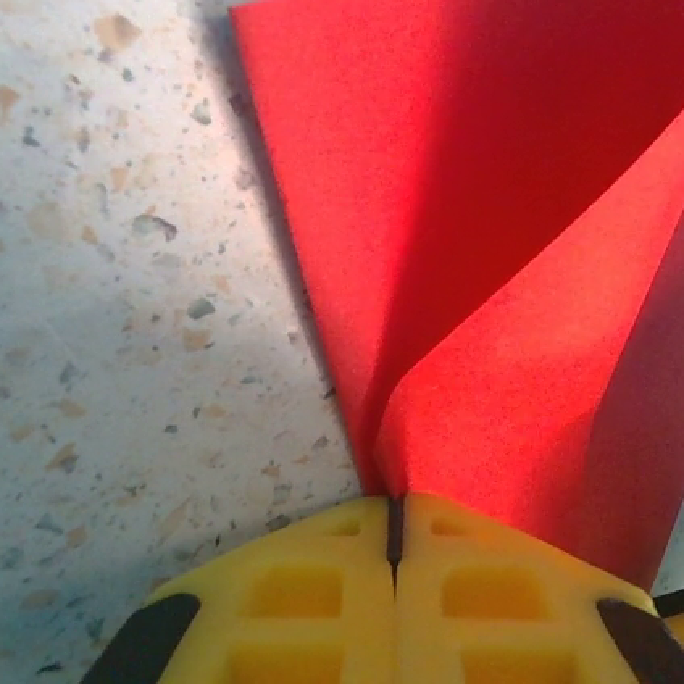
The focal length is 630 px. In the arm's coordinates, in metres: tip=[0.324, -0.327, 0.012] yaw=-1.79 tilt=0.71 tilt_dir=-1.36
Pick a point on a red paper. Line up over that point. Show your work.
Red paper: pixel (489, 123)
Spot straight below the gripper: (386, 520)
Offset right in the image ~ 0.012 m
Offset up in the image ~ 0.058 m
Image right, in the arm's axes = (cos(yaw), sin(yaw)) = (cos(-1.79), sin(-1.79)) = (-0.217, -0.976)
Image up, in the arm's axes = (-sin(yaw), cos(yaw)) = (0.976, -0.217)
Move = offset right * image right + offset up * image up = 0.012 * (-0.217, -0.976) + 0.058 * (0.976, -0.217) = (0.054, -0.024) m
Target = tip + move = (0.324, -0.327) + (0.054, -0.024) = (0.378, -0.351) m
Distance to move = sqrt(0.054**2 + (-0.024)**2) = 0.059 m
Already lined up (within 0.02 m)? 0.059 >= 0.02, so no
